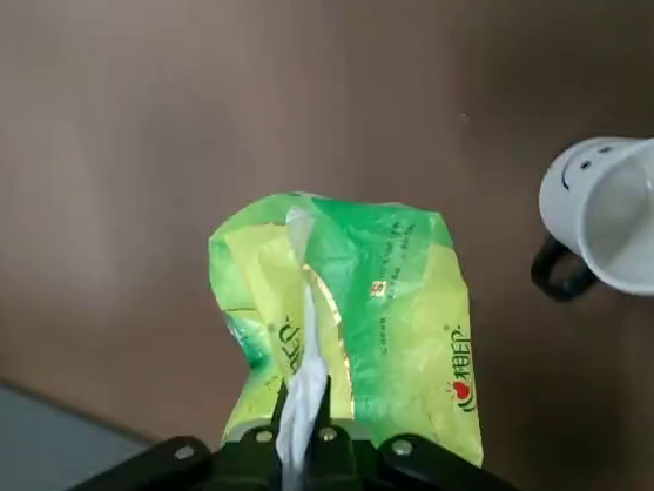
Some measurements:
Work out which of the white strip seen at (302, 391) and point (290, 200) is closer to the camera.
The white strip seen at (302, 391)

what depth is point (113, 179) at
15.2 inches

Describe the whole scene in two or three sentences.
A black gripper at the bottom of the view is pinching a white tissue that sticks out of a green and yellow plastic packet. The packet is over a plain brown surface, and a white mug with a simple face drawn on it is off to the right. A grey area shows in the lower left corner.

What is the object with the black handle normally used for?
Holding drinks

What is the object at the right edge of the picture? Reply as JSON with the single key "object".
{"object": "mug"}

